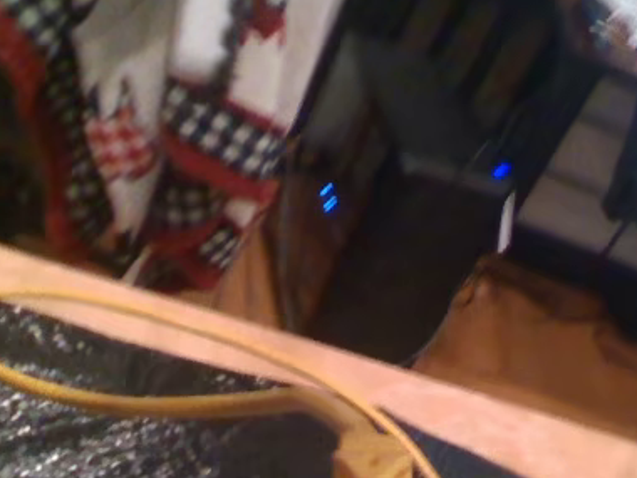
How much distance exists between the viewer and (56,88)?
119.1 cm

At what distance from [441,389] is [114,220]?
0.633 m

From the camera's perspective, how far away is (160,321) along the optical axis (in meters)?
0.707

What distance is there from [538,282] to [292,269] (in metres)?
0.829

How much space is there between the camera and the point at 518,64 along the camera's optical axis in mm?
2126

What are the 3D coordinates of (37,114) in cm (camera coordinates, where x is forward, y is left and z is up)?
(121.0, 31.8, 14.0)

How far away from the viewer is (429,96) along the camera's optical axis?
1964 mm

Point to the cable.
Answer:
(109, 388)

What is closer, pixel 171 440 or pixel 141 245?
pixel 171 440

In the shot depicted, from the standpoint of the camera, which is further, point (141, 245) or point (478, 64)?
point (478, 64)

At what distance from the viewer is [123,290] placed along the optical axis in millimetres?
718

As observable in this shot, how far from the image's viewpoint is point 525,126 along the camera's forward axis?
2109 mm

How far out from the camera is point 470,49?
7.633 feet

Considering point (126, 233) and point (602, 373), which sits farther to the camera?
point (602, 373)

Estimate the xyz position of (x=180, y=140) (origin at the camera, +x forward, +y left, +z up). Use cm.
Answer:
(114.7, 15.1, 10.8)

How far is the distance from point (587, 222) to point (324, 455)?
2115 millimetres

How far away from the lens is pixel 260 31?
108.1 cm

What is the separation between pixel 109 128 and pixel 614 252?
173.0 centimetres
